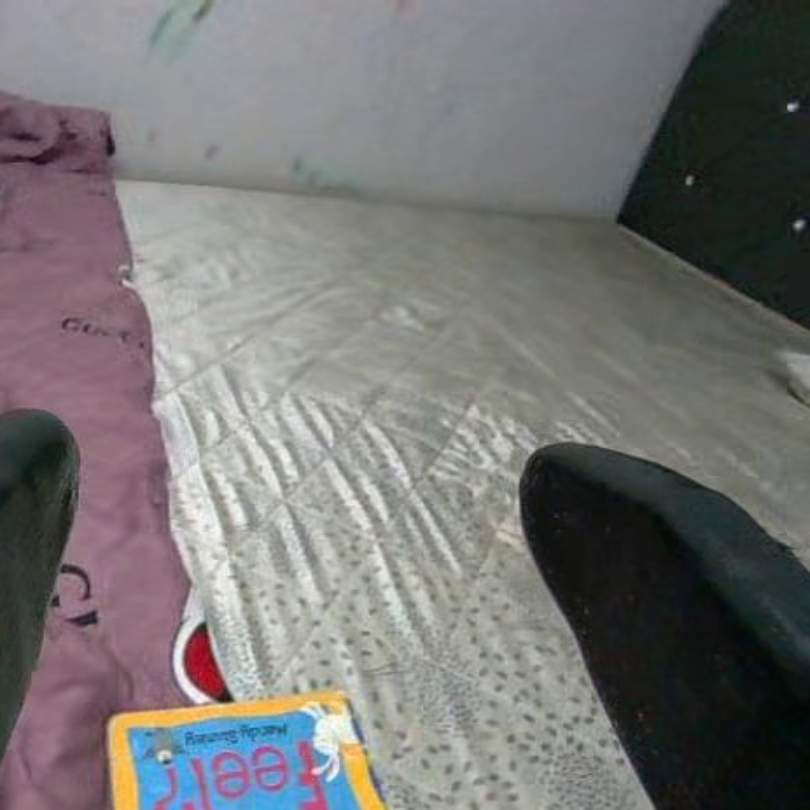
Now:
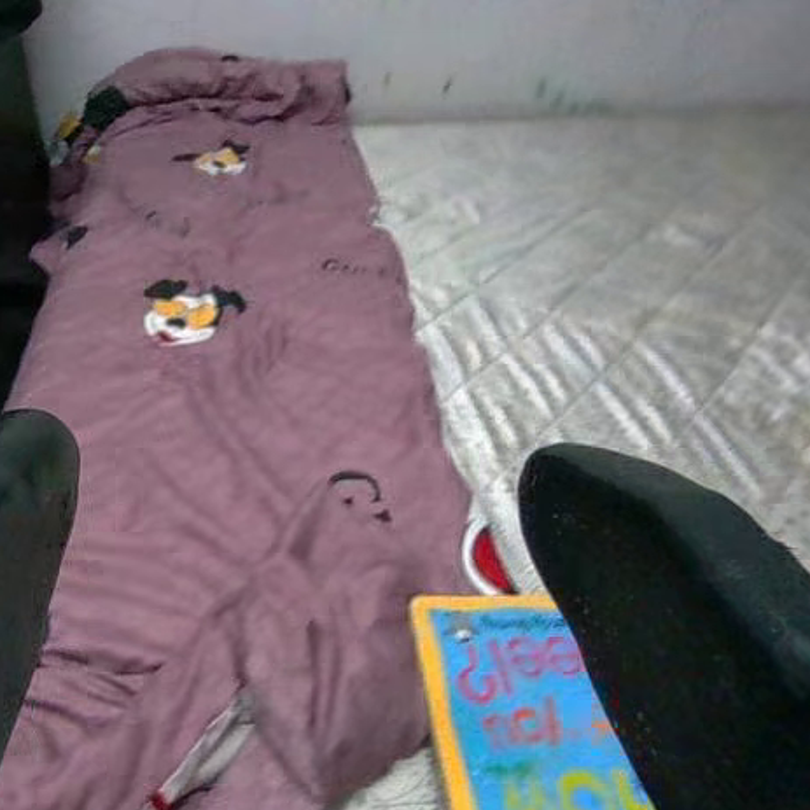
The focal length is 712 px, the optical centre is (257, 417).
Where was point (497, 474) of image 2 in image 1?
[223, 559]
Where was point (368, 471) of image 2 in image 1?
[79, 563]
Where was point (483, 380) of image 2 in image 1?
[218, 456]
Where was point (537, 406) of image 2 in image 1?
[269, 484]
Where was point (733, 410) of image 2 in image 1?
[442, 489]
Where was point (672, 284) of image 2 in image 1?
[399, 363]
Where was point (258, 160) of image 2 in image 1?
[6, 201]
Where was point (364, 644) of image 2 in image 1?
[41, 790]
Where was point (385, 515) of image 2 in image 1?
[92, 616]
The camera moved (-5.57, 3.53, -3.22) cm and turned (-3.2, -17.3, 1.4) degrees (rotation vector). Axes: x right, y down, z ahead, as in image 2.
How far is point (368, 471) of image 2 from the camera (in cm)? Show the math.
In image 1: (79, 563)
Lens distortion: small
Without the rotation = (79, 563) rotated by (3.2, 17.3, -1.4) degrees = (301, 520)
Shift in x = 301 - 368 = -67 px
Pixels from centre = 301 - 257 = 44 px
Depth = (focal length * move right - pixels from centre * move ahead) / shift = (712 * (-5.57) - 44 * (-3.22)) / (-67) = (-3965.84 - (-141.68)) / (-67) = -3824.16 / (-67) = 57.1 cm
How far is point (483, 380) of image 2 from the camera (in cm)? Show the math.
In image 1: (218, 456)
Lens distortion: small
Without the rotation = (218, 456) rotated by (3.2, 17.3, -1.4) degrees = (437, 415)
Shift in x = 437 - 483 = -46 px
Pixels from centre = 437 - 257 = 180 px
Depth = (focal length * move right - pixels from centre * move ahead) / shift = (712 * (-5.57) - 180 * (-3.22)) / (-46) = (-3965.84 - (-579.6)) / (-46) = -3386.24 / (-46) = 73.6 cm
